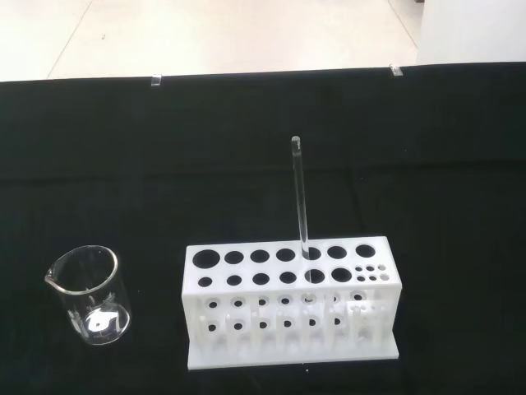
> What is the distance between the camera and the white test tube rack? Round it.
55cm
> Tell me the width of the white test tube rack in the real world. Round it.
13cm
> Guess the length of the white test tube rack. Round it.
23cm
